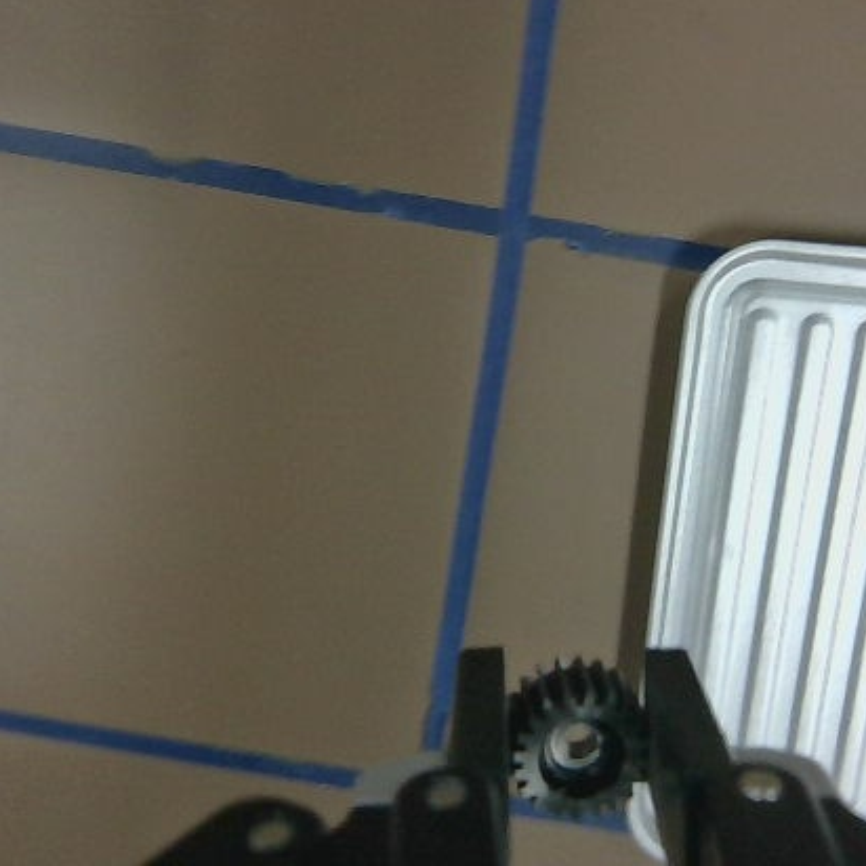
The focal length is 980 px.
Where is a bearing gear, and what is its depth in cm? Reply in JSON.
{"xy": [574, 719], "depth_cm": 13.6}
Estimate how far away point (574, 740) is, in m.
0.14
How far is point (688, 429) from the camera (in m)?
0.36
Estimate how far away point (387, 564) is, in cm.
37.9
